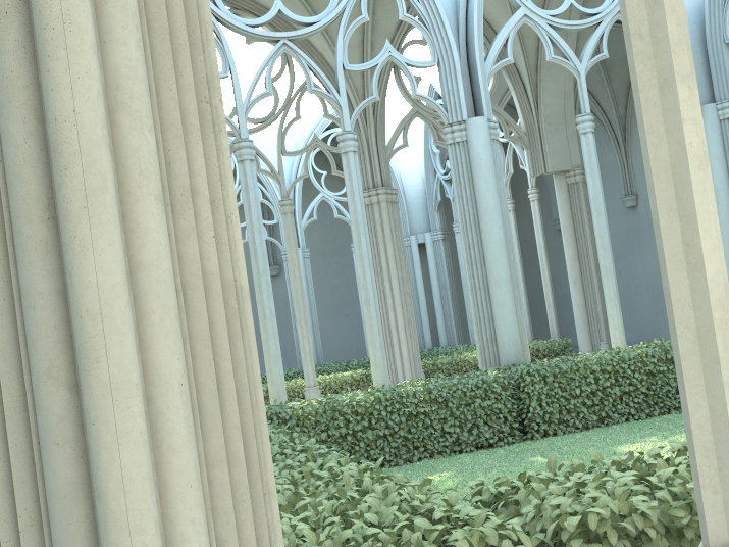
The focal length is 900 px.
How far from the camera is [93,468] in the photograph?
6.26 feet

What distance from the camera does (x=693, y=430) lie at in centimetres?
257

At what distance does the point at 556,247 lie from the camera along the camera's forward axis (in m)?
27.0

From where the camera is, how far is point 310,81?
439 inches

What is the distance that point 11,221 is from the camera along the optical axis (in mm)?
2031

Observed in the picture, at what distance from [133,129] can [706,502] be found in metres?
1.86

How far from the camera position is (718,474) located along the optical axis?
255cm

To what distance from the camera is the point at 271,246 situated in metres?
28.2

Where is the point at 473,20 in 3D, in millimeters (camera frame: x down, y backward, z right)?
(-3243, -11656, 1405)

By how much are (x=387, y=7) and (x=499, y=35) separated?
13.4 feet

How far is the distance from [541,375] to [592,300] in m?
6.66

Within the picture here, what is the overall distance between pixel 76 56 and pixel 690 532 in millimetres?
2319

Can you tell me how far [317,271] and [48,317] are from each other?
87.6ft

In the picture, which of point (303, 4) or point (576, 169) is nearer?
point (303, 4)

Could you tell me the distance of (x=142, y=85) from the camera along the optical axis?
82.7 inches

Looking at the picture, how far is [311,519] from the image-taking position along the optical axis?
339 cm

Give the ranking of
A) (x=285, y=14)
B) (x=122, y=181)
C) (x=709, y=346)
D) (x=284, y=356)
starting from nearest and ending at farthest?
(x=122, y=181) < (x=709, y=346) < (x=285, y=14) < (x=284, y=356)

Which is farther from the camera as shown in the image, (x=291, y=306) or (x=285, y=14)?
(x=291, y=306)

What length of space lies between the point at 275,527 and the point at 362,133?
14129 mm

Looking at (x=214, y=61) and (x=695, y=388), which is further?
(x=695, y=388)

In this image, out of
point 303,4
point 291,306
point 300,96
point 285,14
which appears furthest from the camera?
point 291,306

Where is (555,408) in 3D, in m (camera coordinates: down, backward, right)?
(1.57, -10.42, 2.22)

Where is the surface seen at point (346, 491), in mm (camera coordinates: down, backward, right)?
(952, -3941, -80)
